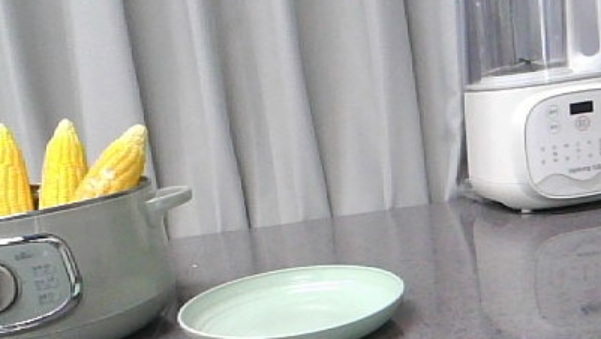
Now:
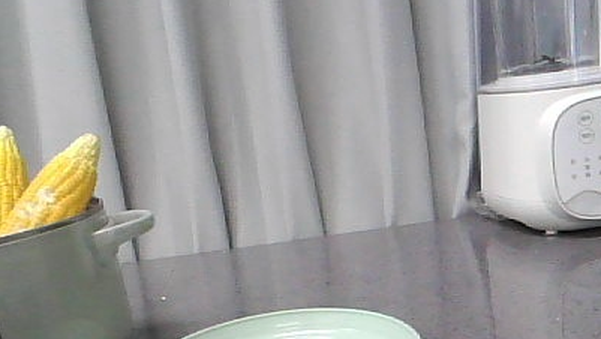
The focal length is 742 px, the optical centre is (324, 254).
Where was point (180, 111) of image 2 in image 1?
[206, 108]
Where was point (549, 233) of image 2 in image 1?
[524, 211]
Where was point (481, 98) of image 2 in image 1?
[467, 95]
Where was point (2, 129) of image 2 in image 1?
[65, 122]
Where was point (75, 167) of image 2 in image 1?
[129, 151]
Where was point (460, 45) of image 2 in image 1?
[450, 49]
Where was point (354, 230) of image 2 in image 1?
[357, 212]
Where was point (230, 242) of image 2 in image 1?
[248, 222]
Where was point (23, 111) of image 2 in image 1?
[70, 108]
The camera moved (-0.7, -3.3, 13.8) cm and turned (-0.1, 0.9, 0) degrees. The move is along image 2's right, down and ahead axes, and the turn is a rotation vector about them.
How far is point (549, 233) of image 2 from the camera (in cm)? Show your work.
Match in image 1: (524, 211)
Lens distortion: small
Without the rotation = (524, 211) rotated by (0.1, -0.9, 0) degrees = (512, 210)
Parallax in x = 512 - 549 = -37 px
Pixels from centre = 512 - 324 = 188 px
Depth = (focal length · move right - pixels from centre · move ahead) / parallax = (742 · (-0.7) - 188 · 13.8) / (-37) = (-519.4 - 2594.4) / (-37) = -3113.8 / (-37) = 84.2 cm
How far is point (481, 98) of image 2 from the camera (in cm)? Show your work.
Match in image 1: (467, 95)
Lens distortion: small
Without the rotation = (467, 95) rotated by (0.1, -0.9, 0) degrees = (455, 94)
Parallax in x = 455 - 481 = -26 px
Pixels from centre = 455 - 324 = 131 px
Depth = (focal length · move right - pixels from centre · move ahead) / parallax = (742 · (-0.7) - 131 · 13.8) / (-26) = (-519.4 - 1807.8) / (-26) = -2327.2 / (-26) = 89.5 cm
